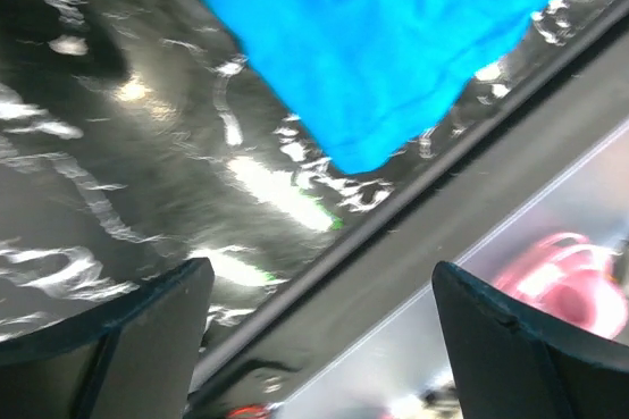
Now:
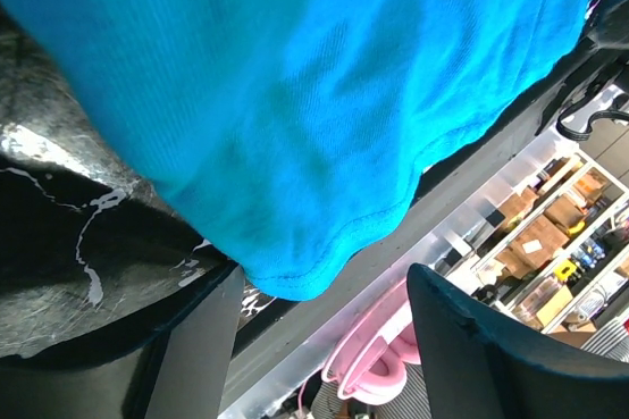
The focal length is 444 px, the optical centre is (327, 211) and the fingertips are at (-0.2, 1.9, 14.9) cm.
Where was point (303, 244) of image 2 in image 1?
[354, 116]
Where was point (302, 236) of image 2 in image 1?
[352, 110]
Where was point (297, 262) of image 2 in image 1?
[350, 129]
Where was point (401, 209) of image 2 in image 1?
[434, 99]
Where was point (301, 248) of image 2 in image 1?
[351, 117]
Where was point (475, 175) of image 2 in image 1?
[586, 114]
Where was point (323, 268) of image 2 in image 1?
[375, 140]
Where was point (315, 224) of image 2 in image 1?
[358, 101]
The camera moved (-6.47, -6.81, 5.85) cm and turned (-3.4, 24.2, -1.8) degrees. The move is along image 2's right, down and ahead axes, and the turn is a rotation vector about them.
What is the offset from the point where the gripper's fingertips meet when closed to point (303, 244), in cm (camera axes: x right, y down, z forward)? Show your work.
Match in image 1: (354, 116)
Lens distortion: small
Without the rotation = (354, 116) rotated by (3.4, -24.2, 1.8) degrees = (162, 78)
Shift in y = 78 - 244 = -166 px
Pixels from centre = 78 - 211 = -133 px
Depth = (focal length * move down - pixels from centre * move ahead) / shift = (444 * (-6.81) - (-133) * 5.85) / (-166) = (-3023.64 - (-778.05)) / (-166) = -2245.59 / (-166) = 13.5 cm
Right of the camera = (x - centre x) * depth / focal length = (303 - 327) * 13.5 / 444 = -0.7 cm
Down from the camera = (y - centre y) * depth / focal length = (244 - 211) * 13.5 / 444 = 1.0 cm
Offset = (right, down, depth) - fingertips = (-0.7, 1.0, 13.5) - (-0.2, 1.9, 14.9) = (-0.5, -0.9, -1.4) cm
Is that point where the fingertips would close? maybe
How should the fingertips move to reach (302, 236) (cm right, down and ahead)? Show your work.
Match in image 1: (352, 110)
Lens distortion: small
Without the rotation = (352, 110) rotated by (3.4, -24.2, 1.8) degrees = (160, 71)
Shift in y = 71 - 236 = -165 px
Pixels from centre = 71 - 211 = -140 px
Depth = (focal length * move down - pixels from centre * move ahead) / shift = (444 * (-6.81) - (-140) * 5.85) / (-165) = (-3023.64 - (-819)) / (-165) = -2204.64 / (-165) = 13.4 cm
Right of the camera = (x - centre x) * depth / focal length = (302 - 327) * 13.4 / 444 = -0.8 cm
Down from the camera = (y - centre y) * depth / focal length = (236 - 211) * 13.4 / 444 = 0.8 cm
Offset = (right, down, depth) - fingertips = (-0.8, 0.8, 13.4) - (-0.2, 1.9, 14.9) = (-0.6, -1.1, -1.5) cm
Is that point where the fingertips would close? no
